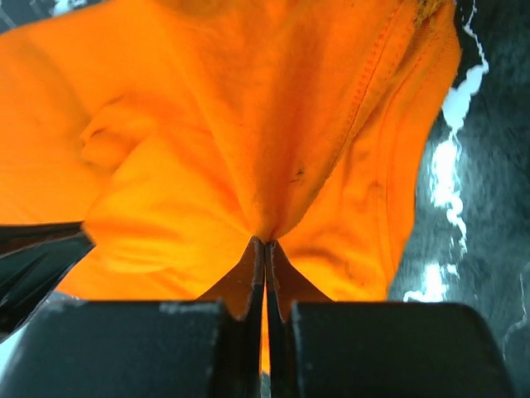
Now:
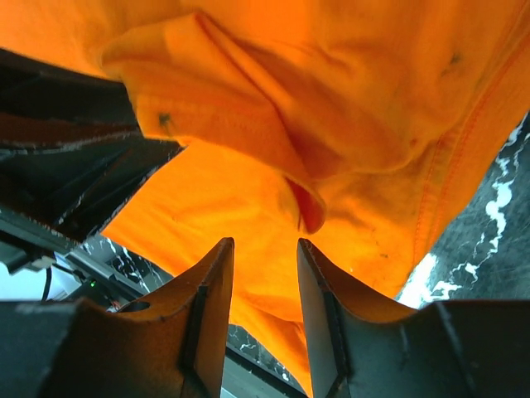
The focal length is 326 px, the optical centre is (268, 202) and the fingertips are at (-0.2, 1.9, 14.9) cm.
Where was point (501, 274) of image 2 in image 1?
[476, 268]
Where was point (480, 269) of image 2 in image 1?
[459, 267]
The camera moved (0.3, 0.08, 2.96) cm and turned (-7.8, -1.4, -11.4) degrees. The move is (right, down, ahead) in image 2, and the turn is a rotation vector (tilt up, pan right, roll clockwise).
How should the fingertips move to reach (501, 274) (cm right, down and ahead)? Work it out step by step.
Same point in image 1: (476, 268)
Lens distortion: small
Corrected for the turn = (476, 268) rotated by (7.8, 1.4, 11.4) degrees = (469, 264)
Shift in x = 469 - 501 = -32 px
Pixels from centre = 469 - 268 = 201 px
Depth = (focal length · move right - pixels from centre · move ahead) / shift = (326 · 0.3 - 201 · 2.96) / (-32) = (97.8 - 594.96) / (-32) = -497.16 / (-32) = 15.5 cm
Right of the camera ≈ 11.3 cm
Down from the camera ≈ 3.5 cm
From the fingertips = (right, down, depth) - fingertips = (11.3, 3.5, 15.5) - (-0.2, 1.9, 14.9) = (11.5, 1.6, 0.6) cm
Between the fingers? no
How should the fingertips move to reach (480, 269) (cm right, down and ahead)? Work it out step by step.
Same point in image 1: (459, 267)
Lens distortion: small
Corrected for the turn = (459, 267) rotated by (7.8, 1.4, 11.4) degrees = (453, 259)
Shift in x = 453 - 480 = -27 px
Pixels from centre = 453 - 268 = 185 px
Depth = (focal length · move right - pixels from centre · move ahead) / shift = (326 · 0.3 - 185 · 2.96) / (-27) = (97.8 - 547.6) / (-27) = -449.8 / (-27) = 16.7 cm
Right of the camera ≈ 11.1 cm
Down from the camera ≈ 3.5 cm
From the fingertips = (right, down, depth) - fingertips = (11.1, 3.5, 16.7) - (-0.2, 1.9, 14.9) = (11.3, 1.6, 1.8) cm
Between the fingers? no
